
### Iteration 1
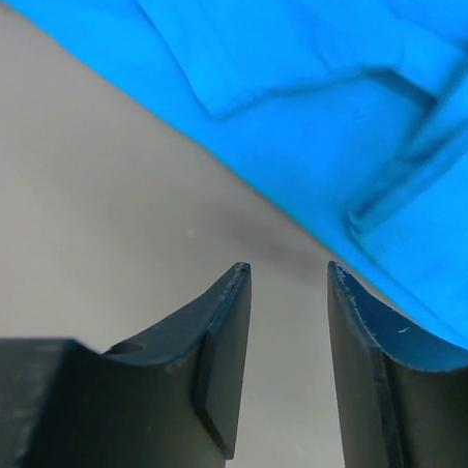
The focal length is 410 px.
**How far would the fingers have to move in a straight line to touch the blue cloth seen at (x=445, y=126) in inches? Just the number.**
3.0


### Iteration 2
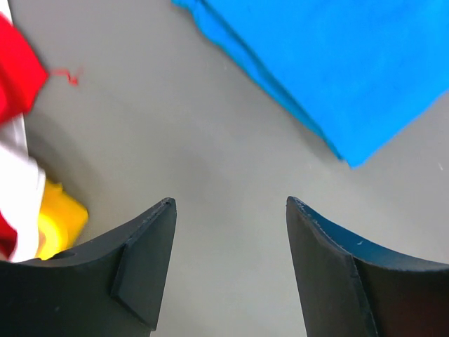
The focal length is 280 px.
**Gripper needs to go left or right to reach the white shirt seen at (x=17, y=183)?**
left

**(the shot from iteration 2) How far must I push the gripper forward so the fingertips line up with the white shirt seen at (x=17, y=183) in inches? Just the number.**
2.0

